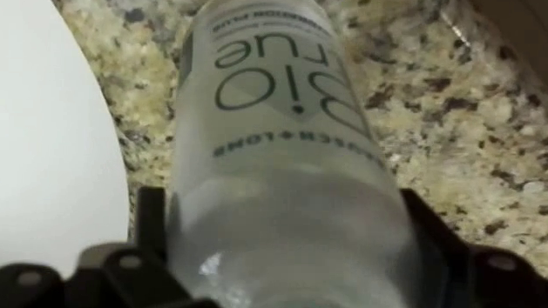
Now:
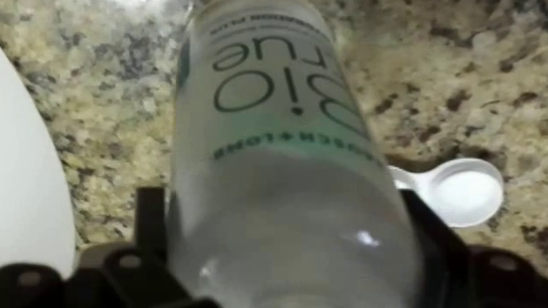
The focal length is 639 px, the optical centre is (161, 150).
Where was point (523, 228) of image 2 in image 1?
out of view
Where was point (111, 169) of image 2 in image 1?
hidden
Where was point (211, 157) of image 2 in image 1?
moved
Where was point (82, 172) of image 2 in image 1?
hidden
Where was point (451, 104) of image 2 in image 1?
[489, 228]
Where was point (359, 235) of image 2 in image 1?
moved
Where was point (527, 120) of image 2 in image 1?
out of view
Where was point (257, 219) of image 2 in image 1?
moved
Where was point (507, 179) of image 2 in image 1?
hidden
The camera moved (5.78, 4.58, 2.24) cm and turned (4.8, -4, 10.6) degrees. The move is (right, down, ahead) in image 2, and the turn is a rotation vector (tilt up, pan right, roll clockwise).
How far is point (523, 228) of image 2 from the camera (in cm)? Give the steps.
In image 1: out of view, so can't triangulate
Depth by eye ~ 26.8 cm
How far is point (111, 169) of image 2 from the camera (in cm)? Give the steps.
In image 1: hidden, so can't triangulate
Depth by eye ~ 28.1 cm
